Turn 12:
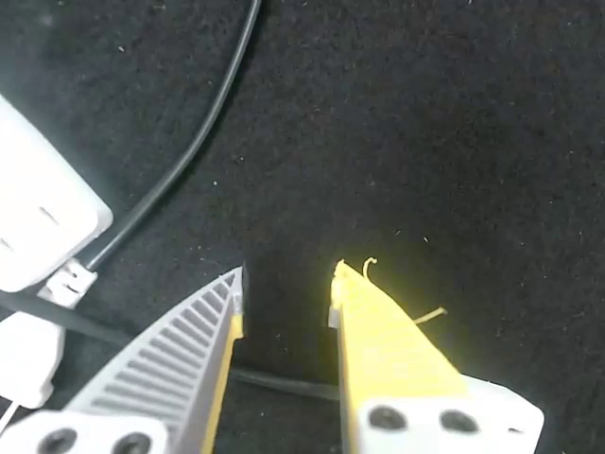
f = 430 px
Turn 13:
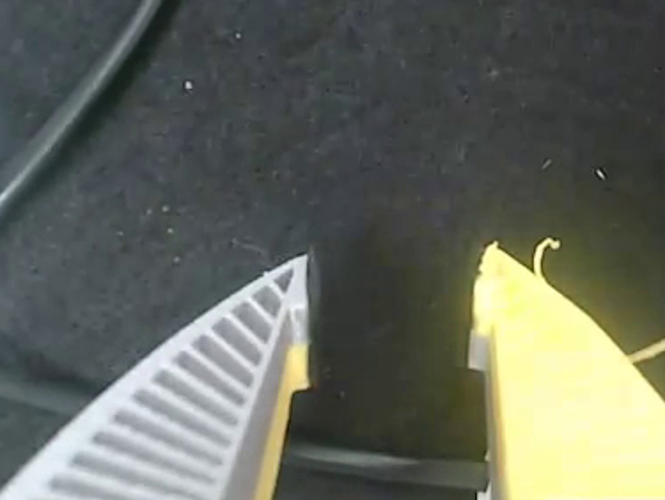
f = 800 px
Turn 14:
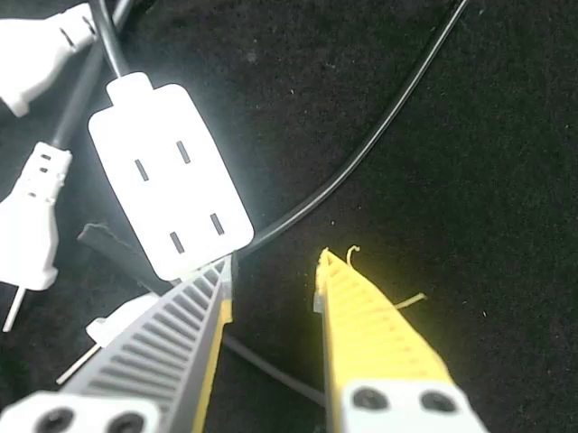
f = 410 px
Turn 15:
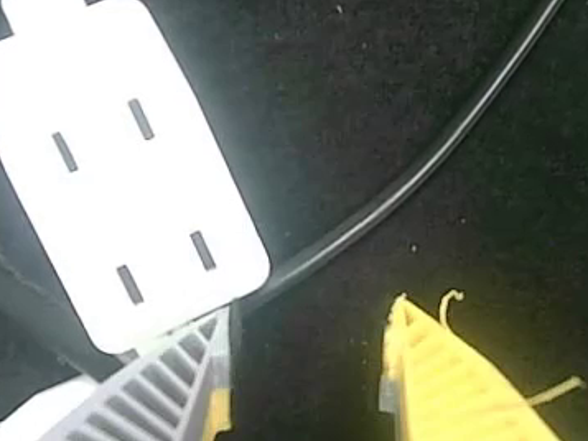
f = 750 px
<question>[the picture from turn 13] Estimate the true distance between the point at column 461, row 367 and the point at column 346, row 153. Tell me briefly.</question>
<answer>Close to 4.2 cm.</answer>
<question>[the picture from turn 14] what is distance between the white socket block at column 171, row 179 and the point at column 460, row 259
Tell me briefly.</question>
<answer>~10.8 cm</answer>
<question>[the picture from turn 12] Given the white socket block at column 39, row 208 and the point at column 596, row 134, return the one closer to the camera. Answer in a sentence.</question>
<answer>The white socket block at column 39, row 208 is nearer the lens.</answer>
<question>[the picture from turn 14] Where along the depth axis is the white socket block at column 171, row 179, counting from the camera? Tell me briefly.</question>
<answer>Somewhere near 11.0 cm.</answer>
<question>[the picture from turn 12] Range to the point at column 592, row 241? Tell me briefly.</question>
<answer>Around 15.6 cm.</answer>
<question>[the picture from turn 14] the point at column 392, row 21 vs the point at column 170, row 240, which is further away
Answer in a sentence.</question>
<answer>That would be the point at column 392, row 21.</answer>
